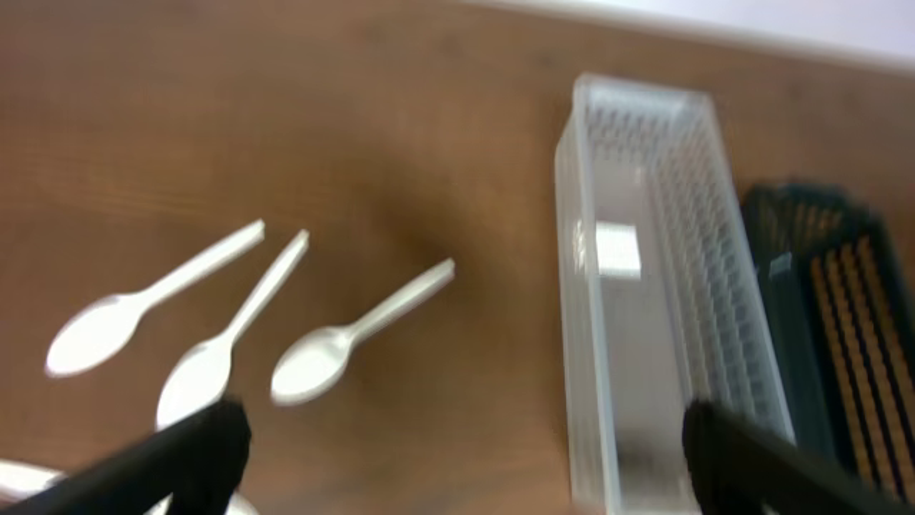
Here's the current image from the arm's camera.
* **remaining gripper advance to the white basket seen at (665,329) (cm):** 27
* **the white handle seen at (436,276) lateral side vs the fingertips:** left
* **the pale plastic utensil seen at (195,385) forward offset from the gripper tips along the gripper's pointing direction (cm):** 18
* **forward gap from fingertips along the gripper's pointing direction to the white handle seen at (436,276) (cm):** 28
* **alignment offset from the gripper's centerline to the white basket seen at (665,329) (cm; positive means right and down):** [18, 16]
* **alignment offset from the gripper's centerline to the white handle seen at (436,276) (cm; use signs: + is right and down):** [-2, 12]
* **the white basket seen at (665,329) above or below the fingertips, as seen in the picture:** above
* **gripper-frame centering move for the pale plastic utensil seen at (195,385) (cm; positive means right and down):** [-19, 15]
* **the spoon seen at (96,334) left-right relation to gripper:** left
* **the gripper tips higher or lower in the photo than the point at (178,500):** higher
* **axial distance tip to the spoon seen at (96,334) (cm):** 20
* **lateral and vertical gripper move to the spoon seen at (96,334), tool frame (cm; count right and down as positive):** [-26, 12]
